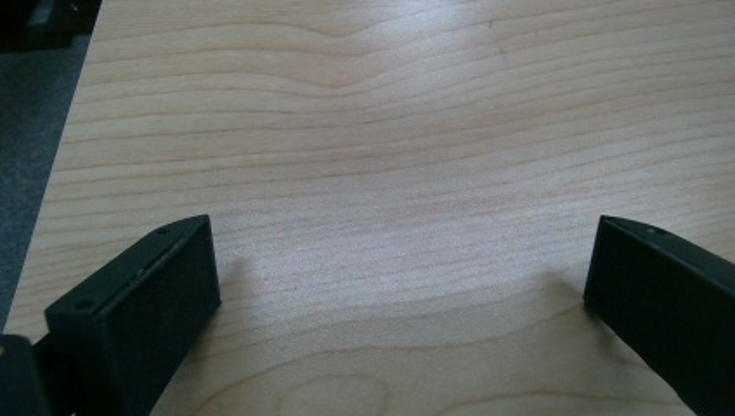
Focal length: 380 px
farther from camera (pixel 434,340 vs pixel 177,160) - Pixel 177,160.
Distance (pixel 715,89, pixel 136,33) - 8.1 inches.
pixel 136,33 depth estimate - 5.5 inches.
camera distance pixel 715,89 minus pixel 701,233 - 0.9 inches.
distance camera to pixel 370,276 - 3.9 inches.
